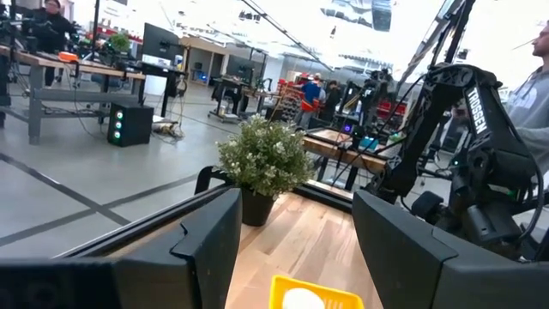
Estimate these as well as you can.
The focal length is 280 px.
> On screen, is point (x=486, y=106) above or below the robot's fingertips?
above
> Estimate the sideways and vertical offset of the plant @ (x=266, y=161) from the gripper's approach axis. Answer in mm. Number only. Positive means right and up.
[-30, -124]
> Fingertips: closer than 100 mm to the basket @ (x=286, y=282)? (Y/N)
N
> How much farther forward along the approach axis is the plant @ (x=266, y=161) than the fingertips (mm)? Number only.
372
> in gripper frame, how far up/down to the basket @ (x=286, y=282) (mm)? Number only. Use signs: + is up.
-208
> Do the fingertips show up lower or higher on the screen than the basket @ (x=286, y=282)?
higher
